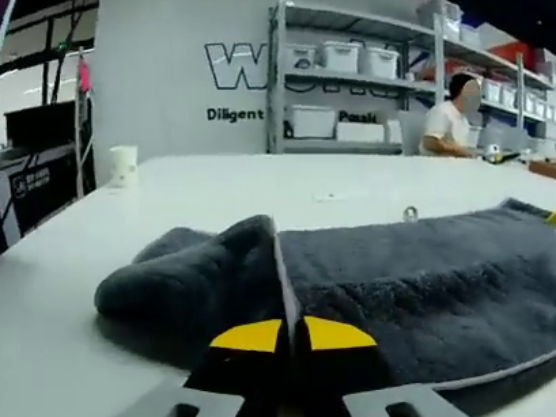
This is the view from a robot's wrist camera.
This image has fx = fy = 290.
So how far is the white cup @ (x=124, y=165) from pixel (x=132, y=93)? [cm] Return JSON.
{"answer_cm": 227.1}
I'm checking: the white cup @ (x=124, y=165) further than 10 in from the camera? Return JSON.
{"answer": true}
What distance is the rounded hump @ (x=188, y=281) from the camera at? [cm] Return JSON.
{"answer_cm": 18.1}
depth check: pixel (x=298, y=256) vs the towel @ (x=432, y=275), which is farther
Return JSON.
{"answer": "pixel (x=298, y=256)"}
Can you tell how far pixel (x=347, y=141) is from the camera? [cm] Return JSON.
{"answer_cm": 241.0}
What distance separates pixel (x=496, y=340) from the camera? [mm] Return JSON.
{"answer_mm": 144}
